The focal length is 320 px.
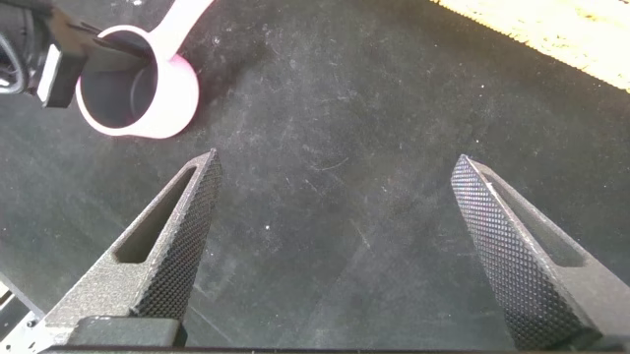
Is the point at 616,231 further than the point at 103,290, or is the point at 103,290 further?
the point at 616,231

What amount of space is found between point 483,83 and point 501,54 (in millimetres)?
23

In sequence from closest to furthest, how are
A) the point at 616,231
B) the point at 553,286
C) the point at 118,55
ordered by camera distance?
the point at 553,286
the point at 616,231
the point at 118,55

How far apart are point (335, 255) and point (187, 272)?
0.581 feet

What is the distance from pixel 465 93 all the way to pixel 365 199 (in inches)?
4.29

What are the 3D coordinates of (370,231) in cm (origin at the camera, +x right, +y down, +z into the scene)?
(4.7, 4.1, 25.9)

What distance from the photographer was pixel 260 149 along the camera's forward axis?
283mm

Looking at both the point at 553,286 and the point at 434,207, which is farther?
the point at 434,207

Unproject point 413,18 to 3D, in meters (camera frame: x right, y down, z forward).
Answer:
(0.078, -0.126, 0.246)

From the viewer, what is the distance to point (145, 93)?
28.8cm

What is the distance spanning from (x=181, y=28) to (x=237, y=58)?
5.2 centimetres

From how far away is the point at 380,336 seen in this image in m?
0.258

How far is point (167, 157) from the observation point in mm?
308

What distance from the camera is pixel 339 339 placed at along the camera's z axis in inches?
10.53

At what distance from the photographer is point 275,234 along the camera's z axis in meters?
0.281

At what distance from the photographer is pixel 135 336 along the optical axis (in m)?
0.068

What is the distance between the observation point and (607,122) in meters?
0.213

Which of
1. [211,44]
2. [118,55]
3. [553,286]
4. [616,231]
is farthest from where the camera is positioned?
[211,44]

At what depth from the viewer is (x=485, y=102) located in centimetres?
23.3

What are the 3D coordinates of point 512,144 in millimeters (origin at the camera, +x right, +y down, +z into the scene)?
(144, -26, 229)

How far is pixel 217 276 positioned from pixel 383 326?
155 mm

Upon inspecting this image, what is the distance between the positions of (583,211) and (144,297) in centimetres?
26.8

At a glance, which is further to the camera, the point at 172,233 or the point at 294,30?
the point at 294,30
